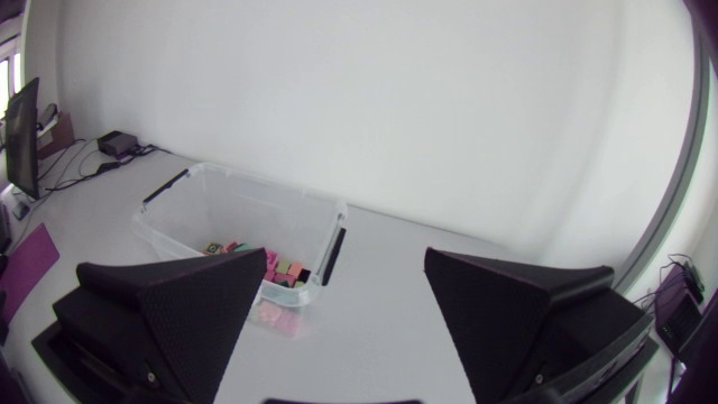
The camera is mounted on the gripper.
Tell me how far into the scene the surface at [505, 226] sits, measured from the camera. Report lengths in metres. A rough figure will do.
I'd say 0.60 m.
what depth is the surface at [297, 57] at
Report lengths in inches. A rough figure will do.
I'd say 21 in.
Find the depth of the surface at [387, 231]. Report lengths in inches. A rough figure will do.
The camera is 24 in from the surface at [387, 231].
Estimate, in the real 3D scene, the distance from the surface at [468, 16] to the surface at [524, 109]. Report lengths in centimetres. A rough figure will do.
Around 24 cm.
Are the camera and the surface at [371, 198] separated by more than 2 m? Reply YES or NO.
NO
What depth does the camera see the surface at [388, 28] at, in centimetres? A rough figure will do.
Estimated at 45 cm.
